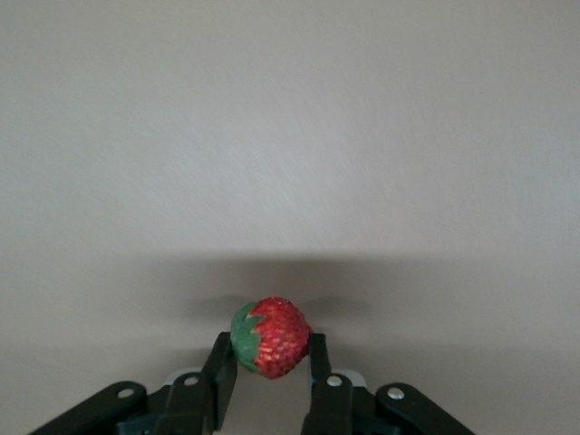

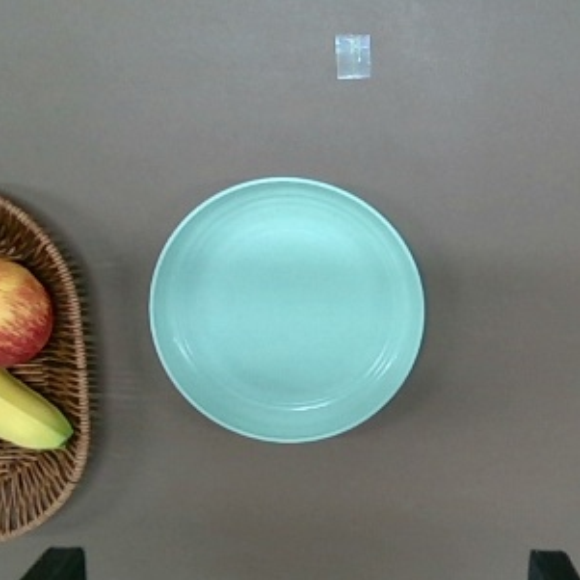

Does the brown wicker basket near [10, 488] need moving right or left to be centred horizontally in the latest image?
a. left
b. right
b. right
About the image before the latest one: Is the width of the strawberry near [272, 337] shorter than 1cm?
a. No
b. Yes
a. No
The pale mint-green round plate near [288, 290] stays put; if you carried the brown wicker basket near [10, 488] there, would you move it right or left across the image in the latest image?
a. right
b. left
a. right
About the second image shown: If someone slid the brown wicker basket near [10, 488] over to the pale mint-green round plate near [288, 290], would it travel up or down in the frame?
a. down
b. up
b. up
